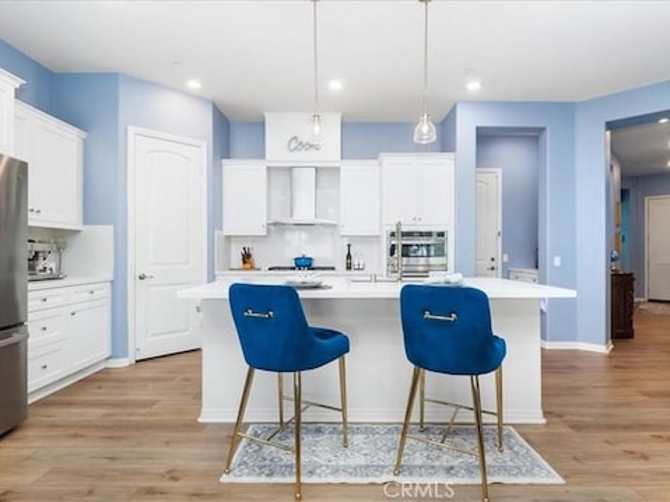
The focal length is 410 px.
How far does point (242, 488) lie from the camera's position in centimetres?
203

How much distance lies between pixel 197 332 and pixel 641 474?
417cm

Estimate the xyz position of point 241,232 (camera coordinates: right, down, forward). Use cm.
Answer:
(-120, -23, 536)

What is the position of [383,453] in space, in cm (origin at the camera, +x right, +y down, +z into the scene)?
(28, 113, 231)

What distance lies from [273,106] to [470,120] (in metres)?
2.41

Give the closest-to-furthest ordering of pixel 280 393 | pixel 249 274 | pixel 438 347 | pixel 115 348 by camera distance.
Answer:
pixel 438 347, pixel 280 393, pixel 115 348, pixel 249 274

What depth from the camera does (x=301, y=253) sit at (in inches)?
224

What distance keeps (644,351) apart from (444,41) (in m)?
4.08

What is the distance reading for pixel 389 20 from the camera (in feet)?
10.5

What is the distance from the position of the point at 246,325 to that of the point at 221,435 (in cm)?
99

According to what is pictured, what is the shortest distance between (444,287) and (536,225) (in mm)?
4591

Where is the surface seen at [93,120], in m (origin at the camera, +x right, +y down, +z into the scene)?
(-2.41, -1.30, 4.22)

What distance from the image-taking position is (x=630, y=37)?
11.1ft

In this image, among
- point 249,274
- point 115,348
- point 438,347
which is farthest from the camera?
point 249,274

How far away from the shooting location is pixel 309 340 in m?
2.01

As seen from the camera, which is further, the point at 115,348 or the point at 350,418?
the point at 115,348

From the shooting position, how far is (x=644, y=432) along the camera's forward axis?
2.55 metres

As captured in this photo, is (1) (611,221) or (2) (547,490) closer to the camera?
(2) (547,490)

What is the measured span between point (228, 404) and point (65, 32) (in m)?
3.26

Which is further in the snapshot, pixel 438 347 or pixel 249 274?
pixel 249 274

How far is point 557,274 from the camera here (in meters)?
4.81

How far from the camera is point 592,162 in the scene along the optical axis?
468cm

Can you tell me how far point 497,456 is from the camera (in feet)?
7.47
